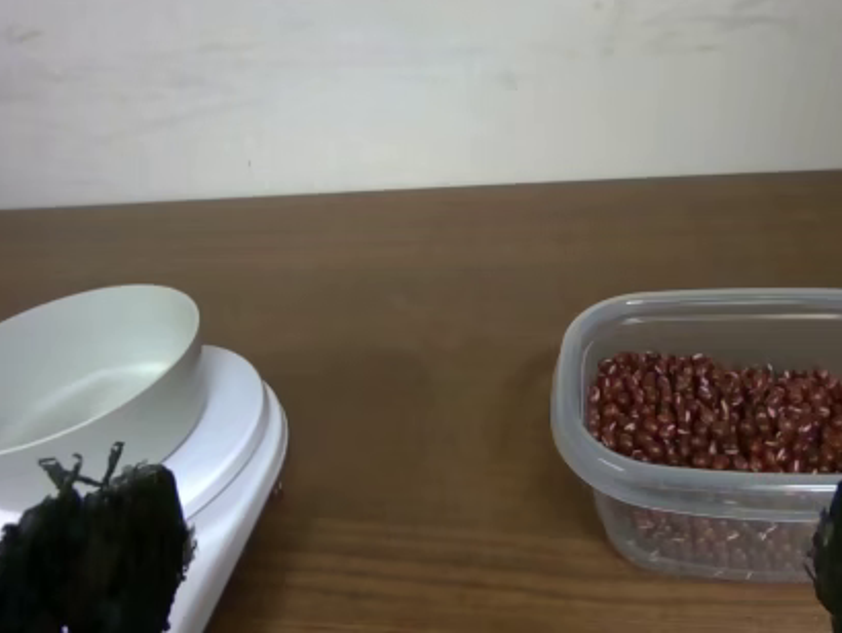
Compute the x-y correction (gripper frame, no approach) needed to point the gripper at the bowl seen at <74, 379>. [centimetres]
In the gripper's frame, pointing the fingers straight at the bowl seen at <74, 379> calls for a shift of 22.7 cm to the left and 12.7 cm down.

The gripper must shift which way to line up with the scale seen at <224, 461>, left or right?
The answer is left.

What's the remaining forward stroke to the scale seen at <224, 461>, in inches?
Still 6.4 in.

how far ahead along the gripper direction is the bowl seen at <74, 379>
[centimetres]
Approx. 21.3 cm.

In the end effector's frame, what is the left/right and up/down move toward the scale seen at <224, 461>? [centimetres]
Go 12.9 cm to the left and 13.5 cm down.

